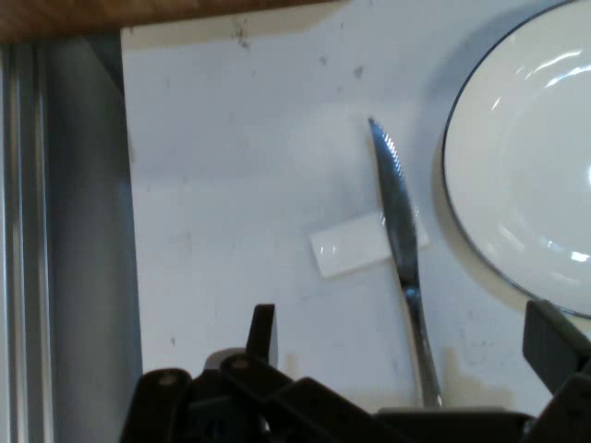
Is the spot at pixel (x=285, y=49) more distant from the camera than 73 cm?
No
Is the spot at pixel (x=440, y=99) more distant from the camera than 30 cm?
Yes
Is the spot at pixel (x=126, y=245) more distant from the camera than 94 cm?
No
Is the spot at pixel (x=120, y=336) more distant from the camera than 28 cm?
Yes
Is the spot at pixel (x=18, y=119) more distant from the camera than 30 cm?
Yes
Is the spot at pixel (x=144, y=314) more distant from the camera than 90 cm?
No
